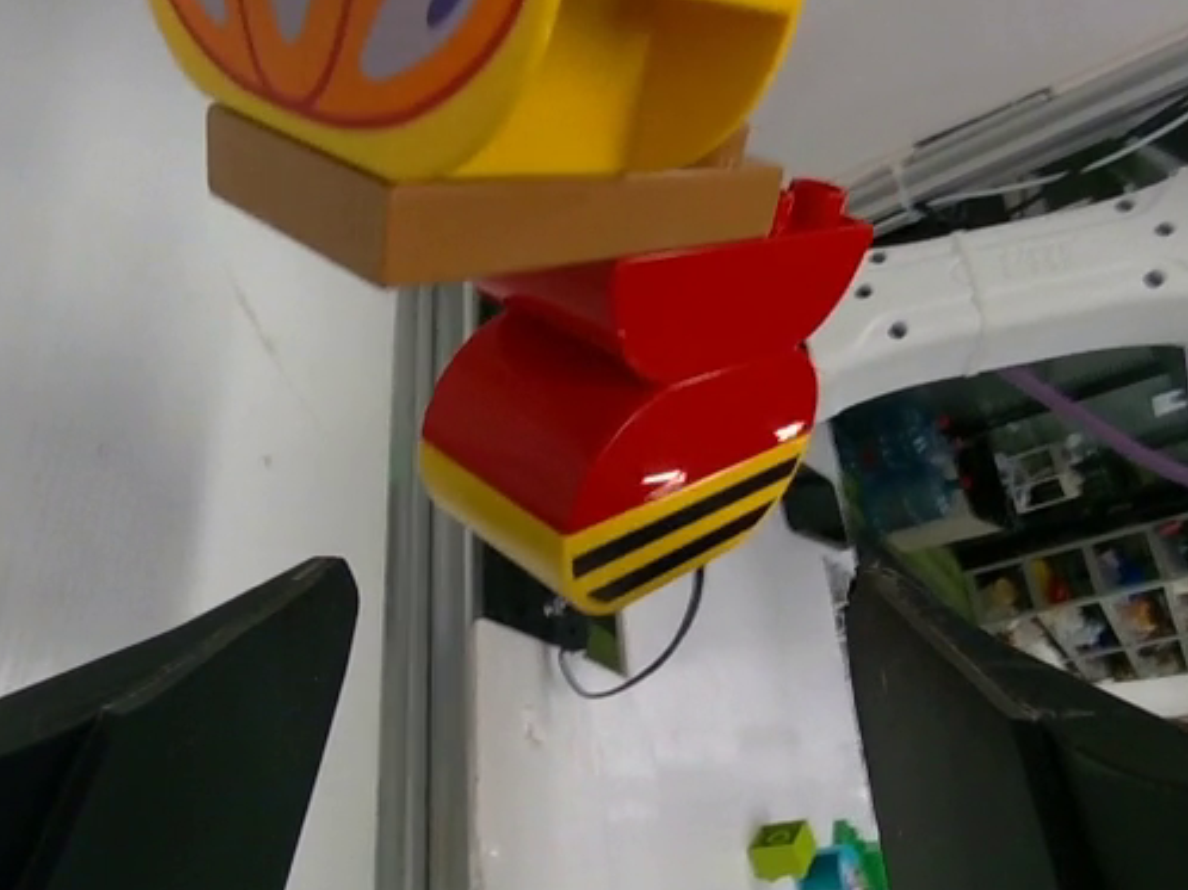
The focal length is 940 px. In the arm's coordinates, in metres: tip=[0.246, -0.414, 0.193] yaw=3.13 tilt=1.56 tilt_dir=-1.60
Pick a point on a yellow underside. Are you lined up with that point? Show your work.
Yellow underside: at (547, 554)
Spot straight below the gripper: (587, 585)
Offset right in the picture: about -0.019 m
Offset up in the picture: about -0.006 m (measured in the arm's xy plane; from this camera angle, the point appears above the landing spot)
Picture right, in the arm's axes = (cos(yaw), sin(yaw)) = (cos(3.13), sin(3.13)) = (-1.000, 0.012)
Picture up, in the arm's axes = (-sin(yaw), cos(yaw)) = (-0.012, -1.000)
Move = offset right * picture right + offset up * picture up = -0.019 * (-1.000, 0.012) + (-0.006) * (-0.012, -1.000) = (0.019, 0.006) m
New position = tip + move = (0.246, -0.414) + (0.019, 0.006) = (0.265, -0.408) m
Length of the move = sqrt(0.019^2 + 0.006^2) = 0.01992 m
Lined up (within 0.02 m)? 0.01992 < 0.02, so yes
